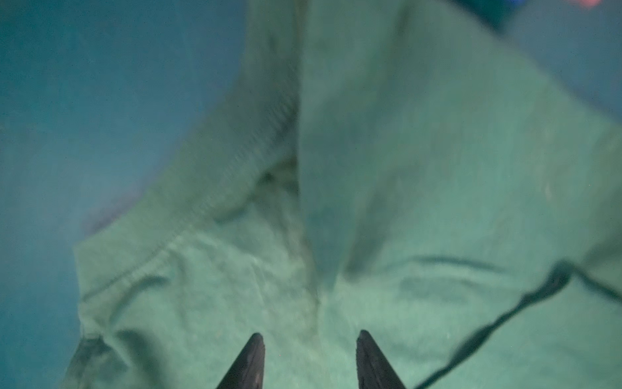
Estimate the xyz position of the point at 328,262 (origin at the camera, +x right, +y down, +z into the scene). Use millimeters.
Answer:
(10, 35, 121)

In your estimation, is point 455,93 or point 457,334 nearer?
point 455,93

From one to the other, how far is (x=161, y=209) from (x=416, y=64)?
14.0 cm

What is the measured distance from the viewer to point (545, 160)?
0.370 feet

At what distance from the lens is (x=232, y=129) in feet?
0.357

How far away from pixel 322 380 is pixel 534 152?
168mm

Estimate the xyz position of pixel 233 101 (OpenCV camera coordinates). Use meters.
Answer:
(-0.036, -0.040, 0.107)

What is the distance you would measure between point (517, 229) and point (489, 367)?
0.284 feet

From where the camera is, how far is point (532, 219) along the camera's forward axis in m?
0.118

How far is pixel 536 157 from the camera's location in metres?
0.112

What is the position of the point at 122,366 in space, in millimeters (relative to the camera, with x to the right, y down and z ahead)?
(-115, 98, 129)

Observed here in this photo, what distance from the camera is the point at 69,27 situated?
9.9 centimetres

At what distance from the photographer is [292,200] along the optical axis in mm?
116

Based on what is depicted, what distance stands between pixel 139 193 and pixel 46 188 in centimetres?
4.6

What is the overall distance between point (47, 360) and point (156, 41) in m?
0.185

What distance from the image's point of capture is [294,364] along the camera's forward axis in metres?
0.134

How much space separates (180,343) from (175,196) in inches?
3.32

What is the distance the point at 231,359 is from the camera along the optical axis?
13.2 cm

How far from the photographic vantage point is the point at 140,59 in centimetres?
10.2

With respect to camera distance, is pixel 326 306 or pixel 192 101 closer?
pixel 192 101
